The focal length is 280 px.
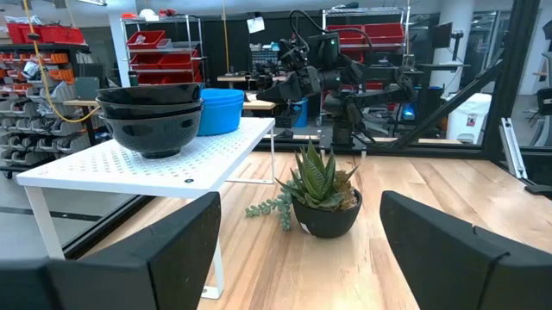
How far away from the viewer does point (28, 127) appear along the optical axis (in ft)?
8.546

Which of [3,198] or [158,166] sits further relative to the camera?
[3,198]

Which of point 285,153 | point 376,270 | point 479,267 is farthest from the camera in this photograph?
point 285,153

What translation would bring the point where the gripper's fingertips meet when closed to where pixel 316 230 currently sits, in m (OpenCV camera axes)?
(0.045, 0.086, 0.295)

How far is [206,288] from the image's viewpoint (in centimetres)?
32.1

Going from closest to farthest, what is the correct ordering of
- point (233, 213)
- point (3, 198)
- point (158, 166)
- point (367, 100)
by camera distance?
point (158, 166) < point (233, 213) < point (367, 100) < point (3, 198)

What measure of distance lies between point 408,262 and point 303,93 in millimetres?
538

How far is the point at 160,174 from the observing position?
293 mm

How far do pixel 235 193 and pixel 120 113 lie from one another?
30.6 centimetres

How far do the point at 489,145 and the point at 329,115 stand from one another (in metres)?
0.412

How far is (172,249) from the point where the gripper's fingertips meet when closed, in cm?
5.6

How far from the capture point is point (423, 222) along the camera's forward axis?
0.265ft

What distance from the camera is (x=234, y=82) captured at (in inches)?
140.58

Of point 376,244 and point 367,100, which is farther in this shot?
point 367,100

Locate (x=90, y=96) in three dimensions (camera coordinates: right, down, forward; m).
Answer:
(-1.641, -0.536, 2.422)

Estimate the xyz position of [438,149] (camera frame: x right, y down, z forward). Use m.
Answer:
(0.437, -0.023, 0.756)

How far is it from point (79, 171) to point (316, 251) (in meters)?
0.308

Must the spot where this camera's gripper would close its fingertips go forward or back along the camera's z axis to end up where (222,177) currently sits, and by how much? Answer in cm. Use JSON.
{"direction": "forward", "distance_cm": 18.0}

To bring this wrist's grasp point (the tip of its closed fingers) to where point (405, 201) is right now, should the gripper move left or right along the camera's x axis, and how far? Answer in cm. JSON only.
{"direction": "right", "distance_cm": 3.3}

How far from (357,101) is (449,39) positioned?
355.2 cm

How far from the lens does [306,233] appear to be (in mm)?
427

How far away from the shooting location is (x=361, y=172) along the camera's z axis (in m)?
0.650

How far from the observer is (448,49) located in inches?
147.16

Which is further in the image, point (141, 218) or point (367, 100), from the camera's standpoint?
point (367, 100)

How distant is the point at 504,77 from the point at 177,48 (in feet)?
14.297

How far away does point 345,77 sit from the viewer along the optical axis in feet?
2.267

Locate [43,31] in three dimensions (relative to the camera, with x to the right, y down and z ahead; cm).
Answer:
(-199.2, -107.6, 234.5)
